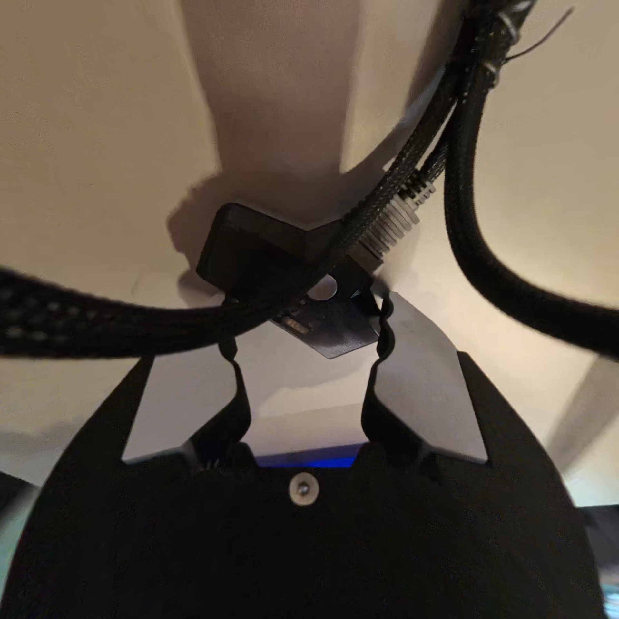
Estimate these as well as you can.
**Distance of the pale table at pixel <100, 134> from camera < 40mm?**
Nope.

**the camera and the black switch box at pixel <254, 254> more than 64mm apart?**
Yep.

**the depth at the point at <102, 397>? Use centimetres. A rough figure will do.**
Roughly 20cm.

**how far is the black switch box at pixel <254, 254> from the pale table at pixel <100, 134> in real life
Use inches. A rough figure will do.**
Roughly 3in.

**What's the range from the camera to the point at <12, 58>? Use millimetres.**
Roughly 82mm.

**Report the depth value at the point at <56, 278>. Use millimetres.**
Roughly 133mm.

